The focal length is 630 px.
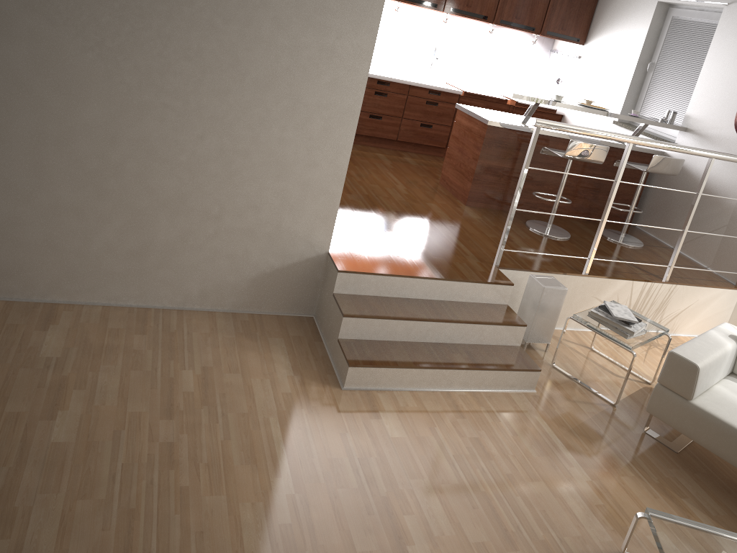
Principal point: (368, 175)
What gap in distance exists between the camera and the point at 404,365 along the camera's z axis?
3432mm

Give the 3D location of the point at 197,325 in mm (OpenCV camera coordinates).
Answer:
(-985, 861, 3631)

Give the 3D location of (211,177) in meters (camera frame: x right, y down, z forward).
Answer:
(-0.88, 0.01, 3.56)

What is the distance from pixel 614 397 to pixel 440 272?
4.30ft

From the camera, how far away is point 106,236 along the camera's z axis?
11.5 feet

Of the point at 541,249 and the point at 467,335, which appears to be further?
the point at 541,249

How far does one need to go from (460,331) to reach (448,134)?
148 inches

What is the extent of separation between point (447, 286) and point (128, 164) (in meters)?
2.02

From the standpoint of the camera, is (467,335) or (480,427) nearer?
(480,427)

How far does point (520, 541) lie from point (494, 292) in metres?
1.65

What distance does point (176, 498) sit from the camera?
244 cm

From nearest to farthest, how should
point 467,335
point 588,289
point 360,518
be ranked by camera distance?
point 360,518 → point 467,335 → point 588,289

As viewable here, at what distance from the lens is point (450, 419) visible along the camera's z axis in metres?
3.31

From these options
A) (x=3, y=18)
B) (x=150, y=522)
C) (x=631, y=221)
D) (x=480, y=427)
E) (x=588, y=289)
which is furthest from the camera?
(x=631, y=221)

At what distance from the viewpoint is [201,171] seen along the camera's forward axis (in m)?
3.53

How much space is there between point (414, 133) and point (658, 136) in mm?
2495

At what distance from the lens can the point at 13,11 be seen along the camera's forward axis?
3.02m

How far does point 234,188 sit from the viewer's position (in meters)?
3.61

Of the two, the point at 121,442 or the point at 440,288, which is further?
the point at 440,288

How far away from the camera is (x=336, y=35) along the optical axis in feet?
11.5

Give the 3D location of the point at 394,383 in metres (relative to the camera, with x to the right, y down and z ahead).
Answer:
(0.14, 1.13, 3.44)

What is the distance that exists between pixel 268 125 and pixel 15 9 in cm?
135

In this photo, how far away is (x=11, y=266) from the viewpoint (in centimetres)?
340
